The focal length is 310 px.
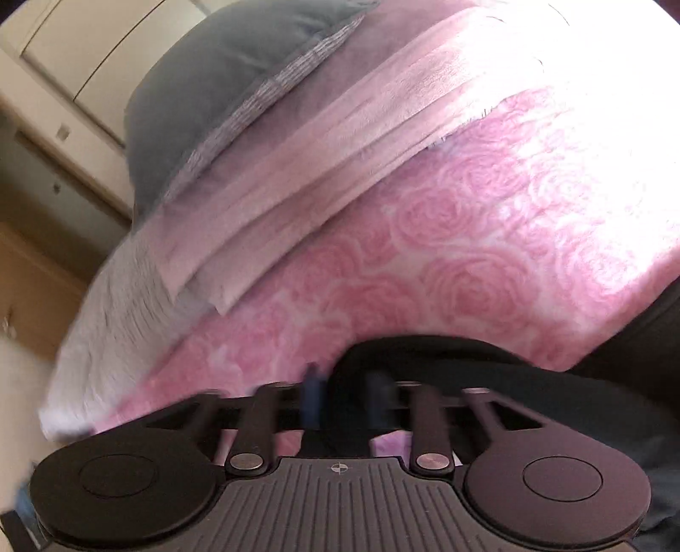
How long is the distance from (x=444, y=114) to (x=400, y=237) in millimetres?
203

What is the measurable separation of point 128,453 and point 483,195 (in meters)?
0.459

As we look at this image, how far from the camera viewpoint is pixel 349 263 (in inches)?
18.19

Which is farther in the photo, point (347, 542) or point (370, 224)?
point (370, 224)

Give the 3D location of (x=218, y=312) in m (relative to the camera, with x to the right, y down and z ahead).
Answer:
(-0.227, 0.037, 0.574)

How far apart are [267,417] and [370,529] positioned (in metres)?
0.044

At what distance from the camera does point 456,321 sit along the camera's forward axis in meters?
0.334

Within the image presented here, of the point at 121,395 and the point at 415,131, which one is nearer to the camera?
the point at 415,131

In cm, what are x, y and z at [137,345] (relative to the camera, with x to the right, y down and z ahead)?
(-44.1, 11.6, 59.3)

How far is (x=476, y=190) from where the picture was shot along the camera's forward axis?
0.404 meters

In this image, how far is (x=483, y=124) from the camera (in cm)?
43.2

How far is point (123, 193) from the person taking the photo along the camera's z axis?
5.539 feet

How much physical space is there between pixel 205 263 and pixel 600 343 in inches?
21.30

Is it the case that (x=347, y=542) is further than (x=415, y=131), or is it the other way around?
(x=415, y=131)

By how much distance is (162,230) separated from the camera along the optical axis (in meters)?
0.443

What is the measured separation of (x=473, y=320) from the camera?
1.059ft

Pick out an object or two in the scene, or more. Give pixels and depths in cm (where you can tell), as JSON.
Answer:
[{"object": "black garment", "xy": [425, 353]}, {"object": "grey pillow", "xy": [203, 97]}, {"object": "folded pale pink blanket", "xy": [340, 140], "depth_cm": 39.8}]

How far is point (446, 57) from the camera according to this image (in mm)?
332
